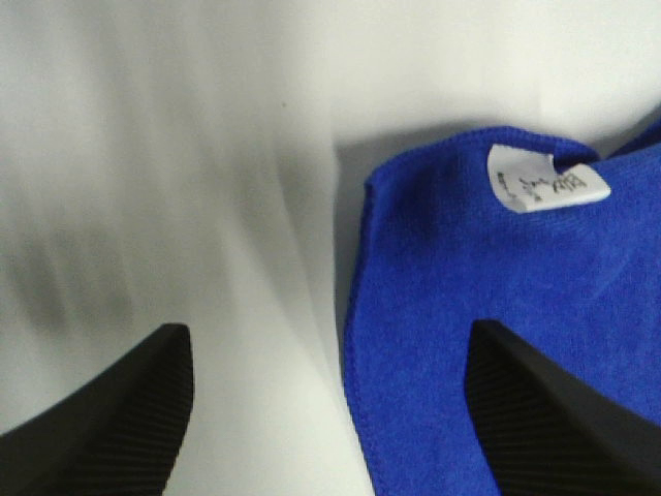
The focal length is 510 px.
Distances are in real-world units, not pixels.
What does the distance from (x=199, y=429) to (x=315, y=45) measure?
0.117 meters

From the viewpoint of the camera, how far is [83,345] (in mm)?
138

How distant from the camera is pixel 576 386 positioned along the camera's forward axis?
0.088 m

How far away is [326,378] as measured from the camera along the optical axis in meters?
0.165

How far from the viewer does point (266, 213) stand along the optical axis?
14.4 centimetres

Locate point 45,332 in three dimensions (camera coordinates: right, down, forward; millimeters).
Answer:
(-73, 28, 134)

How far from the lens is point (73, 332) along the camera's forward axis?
0.136m

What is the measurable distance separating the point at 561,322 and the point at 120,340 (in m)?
0.151

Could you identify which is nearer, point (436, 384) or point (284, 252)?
point (284, 252)

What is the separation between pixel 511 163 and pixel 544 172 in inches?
0.48

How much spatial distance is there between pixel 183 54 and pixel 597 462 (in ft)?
0.387

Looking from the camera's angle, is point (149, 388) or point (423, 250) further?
point (423, 250)

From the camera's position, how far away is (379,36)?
0.462 feet

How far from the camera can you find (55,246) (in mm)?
129

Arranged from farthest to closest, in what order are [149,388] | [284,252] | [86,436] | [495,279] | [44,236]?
[495,279] > [284,252] > [44,236] > [149,388] > [86,436]

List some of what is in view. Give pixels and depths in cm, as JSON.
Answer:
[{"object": "towel", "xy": [466, 310], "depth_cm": 17.4}]

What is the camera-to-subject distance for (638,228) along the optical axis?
0.174 m

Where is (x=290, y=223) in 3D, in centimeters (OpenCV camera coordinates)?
(-1.1, -0.1, 14.7)
